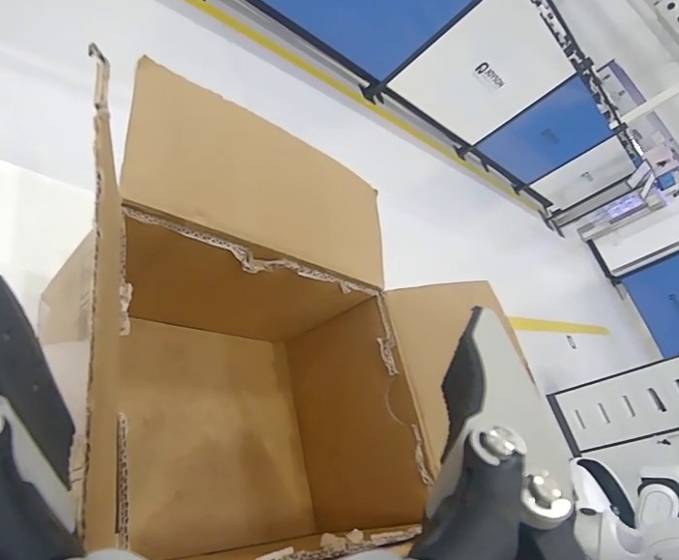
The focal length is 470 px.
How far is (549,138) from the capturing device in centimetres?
442.5

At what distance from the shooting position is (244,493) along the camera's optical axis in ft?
1.455

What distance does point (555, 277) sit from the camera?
4.711m

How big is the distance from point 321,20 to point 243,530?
277.8 centimetres

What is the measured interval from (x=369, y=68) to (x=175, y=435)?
3.067 meters

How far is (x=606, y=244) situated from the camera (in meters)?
6.648

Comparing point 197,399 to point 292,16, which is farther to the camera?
point 292,16

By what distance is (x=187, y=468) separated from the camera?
407 millimetres

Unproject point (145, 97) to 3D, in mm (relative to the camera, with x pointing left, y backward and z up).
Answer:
(142, -324, 137)

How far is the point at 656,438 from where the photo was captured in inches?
106.43

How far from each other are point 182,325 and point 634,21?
718.1 cm

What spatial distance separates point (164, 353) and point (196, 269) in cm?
11.4

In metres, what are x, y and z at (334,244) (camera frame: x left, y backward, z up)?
(0.005, -0.462, 0.035)

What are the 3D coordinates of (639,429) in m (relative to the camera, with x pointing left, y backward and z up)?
(-1.617, -2.770, -0.818)

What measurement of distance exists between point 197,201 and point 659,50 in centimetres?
737.6

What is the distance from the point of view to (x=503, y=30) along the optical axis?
312.6cm

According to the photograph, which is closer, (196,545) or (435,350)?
(196,545)

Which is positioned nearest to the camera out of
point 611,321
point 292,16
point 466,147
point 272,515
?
point 272,515

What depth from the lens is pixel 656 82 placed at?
237.76 inches

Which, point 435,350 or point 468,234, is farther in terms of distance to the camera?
point 468,234

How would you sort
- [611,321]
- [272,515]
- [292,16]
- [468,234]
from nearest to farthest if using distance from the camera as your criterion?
[272,515]
[292,16]
[468,234]
[611,321]

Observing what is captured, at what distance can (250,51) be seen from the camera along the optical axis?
230.6 cm

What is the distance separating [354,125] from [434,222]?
0.786m
